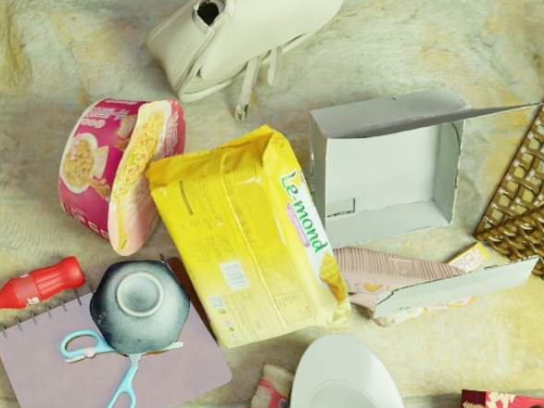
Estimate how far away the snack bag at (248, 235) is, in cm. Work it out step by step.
Opposite edges: (212, 148), (284, 334)
True size: about 21.2 cm
Size in the image = sqrt((284 - 212)^2 + (334 - 148)^2) = 199 px
Focal length: about 850 px
Distance = focal length * true size / size in the image = 850 * 21.2 / 199 = 90.6 cm
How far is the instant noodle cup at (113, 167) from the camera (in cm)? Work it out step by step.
Opposite edges: (121, 99), (121, 255)
True size: about 17.1 cm
Size in the image = 255 - 99 = 156 px
Distance = focal length * true size / size in the image = 850 * 17.1 / 156 = 93.2 cm
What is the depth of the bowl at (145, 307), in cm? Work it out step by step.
Opposite edges: (89, 306), (190, 306)
True size: about 11.0 cm
Size in the image = 190 - 89 = 101 px
Distance = focal length * true size / size in the image = 850 * 11.0 / 101 = 92.6 cm
